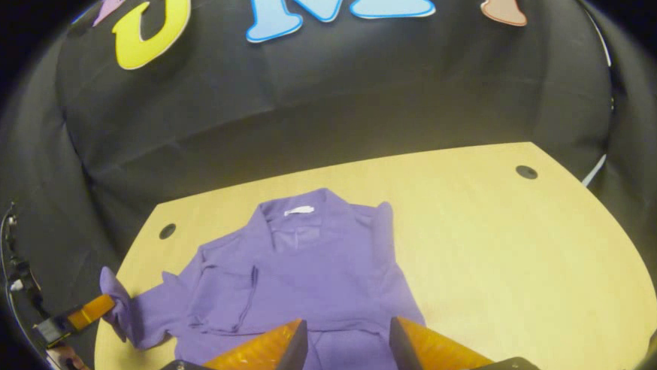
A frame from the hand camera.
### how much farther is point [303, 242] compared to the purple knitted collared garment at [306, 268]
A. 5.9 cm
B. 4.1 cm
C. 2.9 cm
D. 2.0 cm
A.

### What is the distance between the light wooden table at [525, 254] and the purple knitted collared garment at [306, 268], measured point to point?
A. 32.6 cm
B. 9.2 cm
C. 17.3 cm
A.

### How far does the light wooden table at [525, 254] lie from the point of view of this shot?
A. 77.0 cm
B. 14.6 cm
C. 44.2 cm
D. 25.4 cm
D.

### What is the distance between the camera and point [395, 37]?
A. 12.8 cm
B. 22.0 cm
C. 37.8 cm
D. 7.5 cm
C.

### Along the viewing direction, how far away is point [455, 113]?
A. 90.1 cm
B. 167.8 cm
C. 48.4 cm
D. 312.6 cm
C.

